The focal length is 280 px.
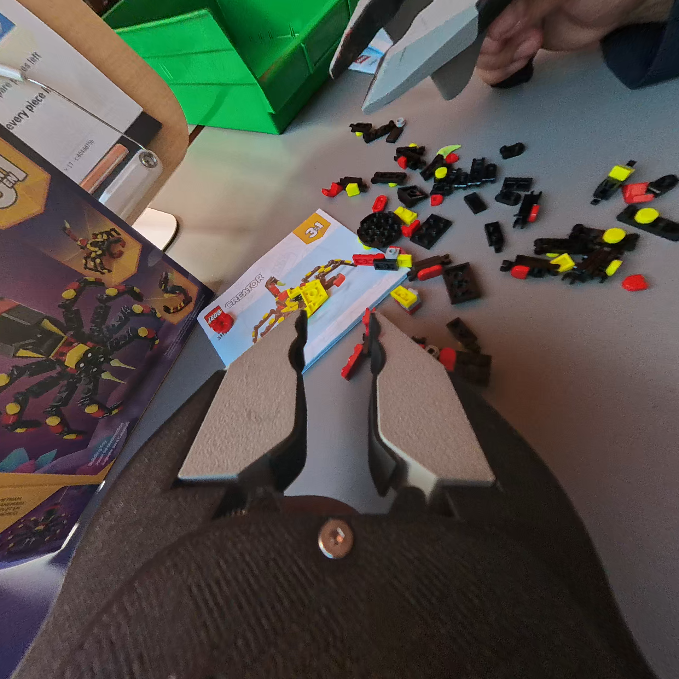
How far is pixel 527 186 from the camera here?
0.182 m

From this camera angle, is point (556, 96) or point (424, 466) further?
point (556, 96)

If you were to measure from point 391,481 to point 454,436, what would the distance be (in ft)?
0.065

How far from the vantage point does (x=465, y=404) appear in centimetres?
8.2

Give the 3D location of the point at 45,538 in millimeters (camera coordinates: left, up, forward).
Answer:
(180, -122, 175)

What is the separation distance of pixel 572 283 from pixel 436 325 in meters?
0.072

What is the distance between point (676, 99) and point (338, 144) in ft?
0.762

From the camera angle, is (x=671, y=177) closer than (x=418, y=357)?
No

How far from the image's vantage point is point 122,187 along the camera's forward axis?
0.672 ft

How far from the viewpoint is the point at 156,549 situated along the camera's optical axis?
0.052m

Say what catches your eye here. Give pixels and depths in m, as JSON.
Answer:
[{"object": "instruction booklet", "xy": [308, 283], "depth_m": 0.203}]

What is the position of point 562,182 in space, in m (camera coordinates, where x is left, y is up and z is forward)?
(-0.140, 0.099, 0.179)

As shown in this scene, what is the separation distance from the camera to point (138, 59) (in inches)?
8.88

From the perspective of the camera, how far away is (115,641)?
0.129ft

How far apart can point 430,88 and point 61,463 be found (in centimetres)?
40.0

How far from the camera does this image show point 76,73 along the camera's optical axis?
0.663ft

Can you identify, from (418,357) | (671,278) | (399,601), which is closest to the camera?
(399,601)

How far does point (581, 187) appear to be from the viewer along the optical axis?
6.83 inches
